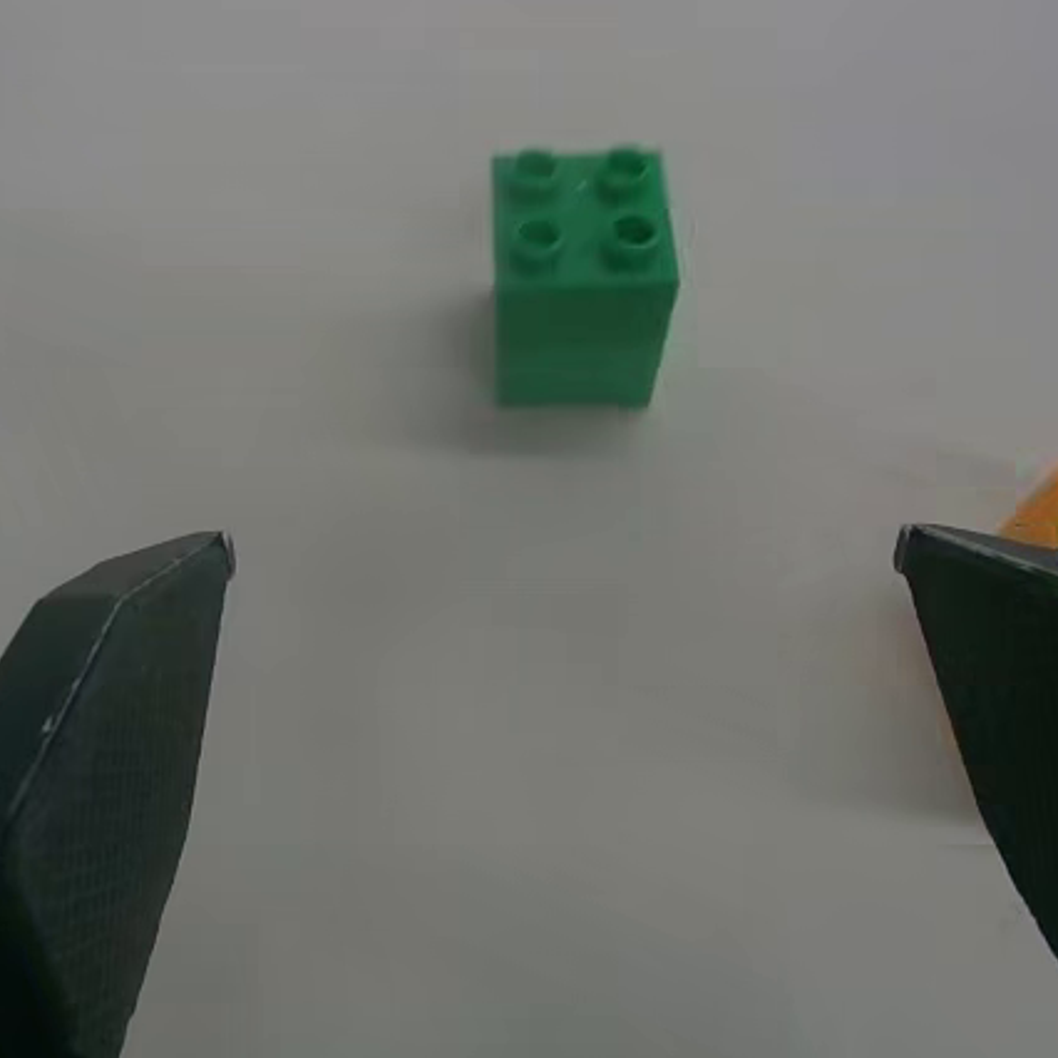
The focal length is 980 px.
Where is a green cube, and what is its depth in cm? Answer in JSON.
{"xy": [584, 274], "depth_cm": 15.4}
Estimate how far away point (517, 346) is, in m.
0.17
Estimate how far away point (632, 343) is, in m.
0.17
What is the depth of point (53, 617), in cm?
7.2
